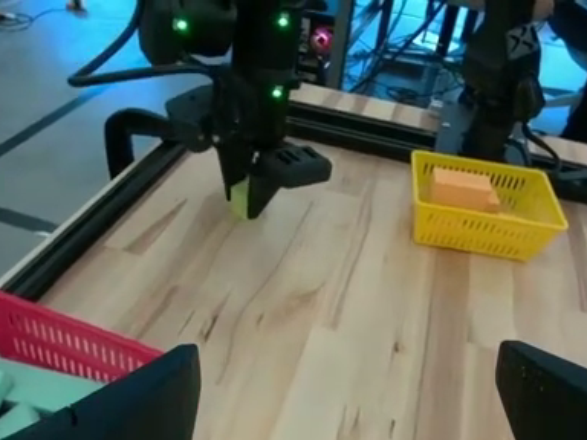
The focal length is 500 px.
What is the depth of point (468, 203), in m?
0.52
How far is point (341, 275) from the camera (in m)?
0.48
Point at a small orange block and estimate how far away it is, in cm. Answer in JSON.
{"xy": [462, 190], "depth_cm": 51.2}
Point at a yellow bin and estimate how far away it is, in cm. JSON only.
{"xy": [514, 234], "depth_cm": 49.6}
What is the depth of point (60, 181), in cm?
195.6
